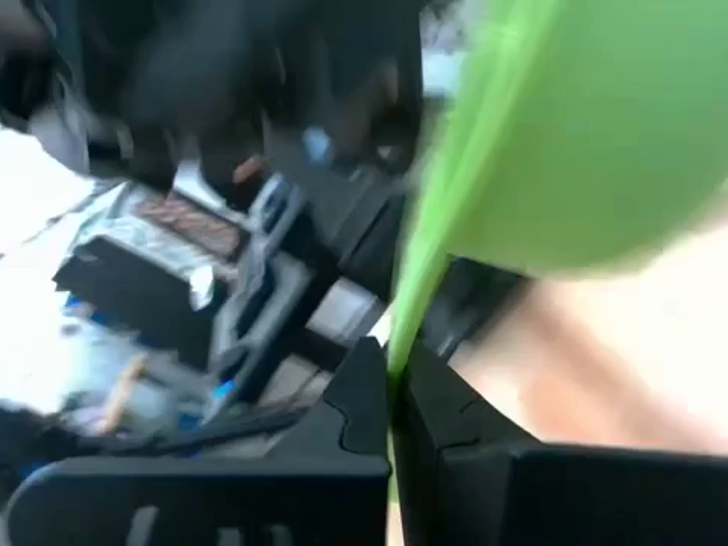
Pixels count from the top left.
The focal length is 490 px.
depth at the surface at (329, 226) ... 0.46m
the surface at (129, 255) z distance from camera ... 3.47m
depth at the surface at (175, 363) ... 3.47m
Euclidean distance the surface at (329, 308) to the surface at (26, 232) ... 3.46m
